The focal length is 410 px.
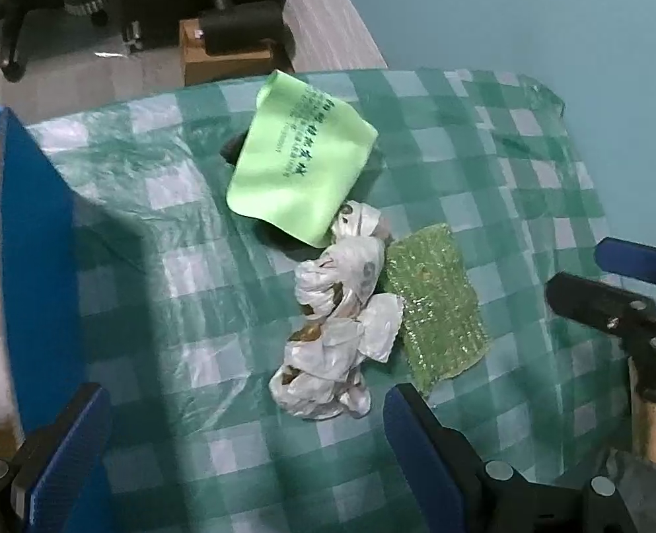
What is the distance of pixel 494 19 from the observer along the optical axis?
1.392ft

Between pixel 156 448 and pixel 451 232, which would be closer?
pixel 156 448

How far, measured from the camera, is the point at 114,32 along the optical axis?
3.253ft

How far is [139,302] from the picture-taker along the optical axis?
9.08 inches

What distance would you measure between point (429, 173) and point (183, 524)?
0.31 metres

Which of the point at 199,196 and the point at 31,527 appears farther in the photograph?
the point at 199,196

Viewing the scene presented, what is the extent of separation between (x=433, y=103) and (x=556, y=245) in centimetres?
17.1

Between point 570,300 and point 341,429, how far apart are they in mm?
165

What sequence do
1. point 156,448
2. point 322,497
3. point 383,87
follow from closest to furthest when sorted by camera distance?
1. point 156,448
2. point 322,497
3. point 383,87

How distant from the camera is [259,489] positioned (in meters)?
0.23

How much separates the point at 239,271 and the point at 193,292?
32 mm

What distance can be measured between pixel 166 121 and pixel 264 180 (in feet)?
0.31

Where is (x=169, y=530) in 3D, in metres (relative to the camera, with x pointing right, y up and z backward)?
(-0.093, -0.170, -0.204)

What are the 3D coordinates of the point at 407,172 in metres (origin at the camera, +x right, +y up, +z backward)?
(0.063, 0.072, -0.304)

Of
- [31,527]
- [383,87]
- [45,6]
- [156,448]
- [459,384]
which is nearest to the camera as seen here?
[31,527]

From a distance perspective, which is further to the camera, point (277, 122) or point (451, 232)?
point (451, 232)

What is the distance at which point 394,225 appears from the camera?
29.1 centimetres

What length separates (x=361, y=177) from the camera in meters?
0.29

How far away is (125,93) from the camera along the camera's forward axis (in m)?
0.97

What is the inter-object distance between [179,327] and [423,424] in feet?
0.59

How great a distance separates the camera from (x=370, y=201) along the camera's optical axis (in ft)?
0.95

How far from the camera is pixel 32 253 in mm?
150

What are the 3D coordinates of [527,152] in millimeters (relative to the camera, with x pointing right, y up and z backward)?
(200, 109, -353)
